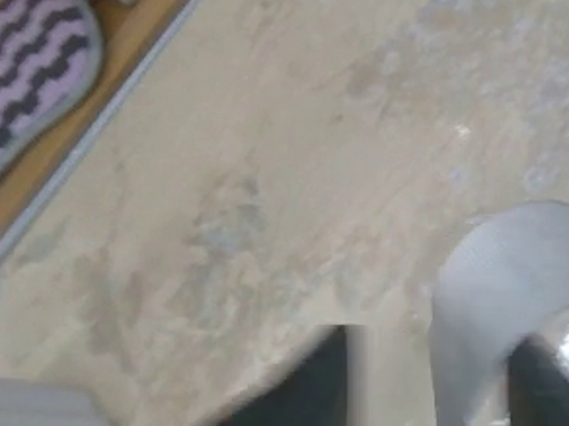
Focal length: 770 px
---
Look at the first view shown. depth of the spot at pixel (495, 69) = 36 cm
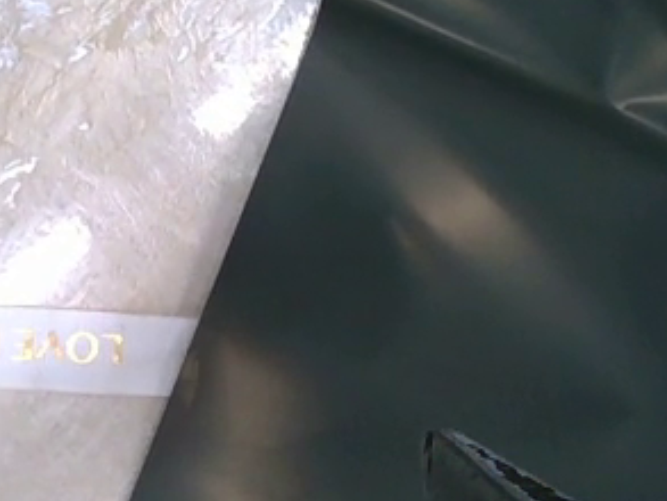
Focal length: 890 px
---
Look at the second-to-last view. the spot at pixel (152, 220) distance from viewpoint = 43 cm
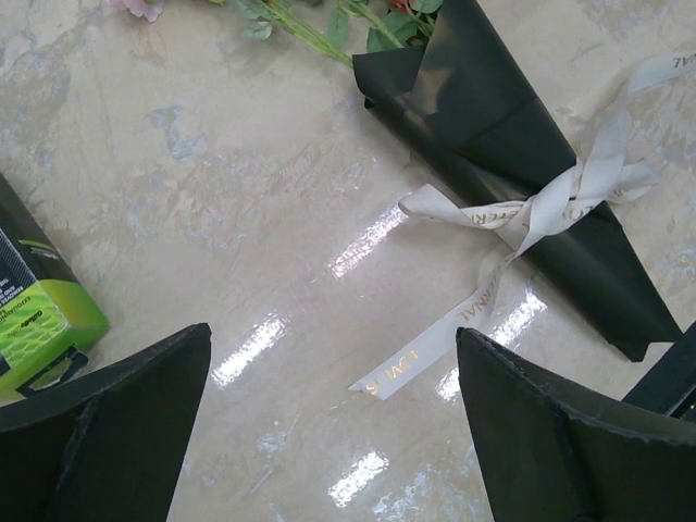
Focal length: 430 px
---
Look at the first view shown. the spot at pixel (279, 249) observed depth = 38 cm
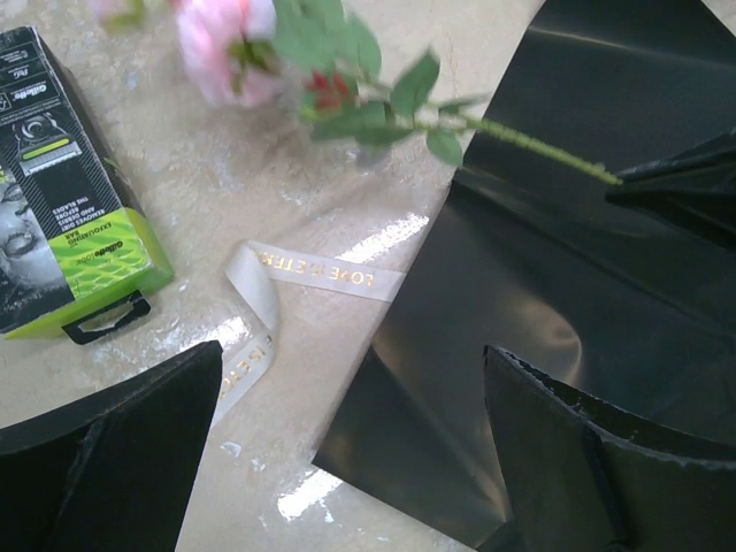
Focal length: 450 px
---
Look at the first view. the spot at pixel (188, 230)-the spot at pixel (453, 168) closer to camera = The spot at pixel (453, 168)
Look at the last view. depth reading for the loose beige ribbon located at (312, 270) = 35 cm
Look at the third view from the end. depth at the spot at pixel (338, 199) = 26 cm
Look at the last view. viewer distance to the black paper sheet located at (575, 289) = 38 cm
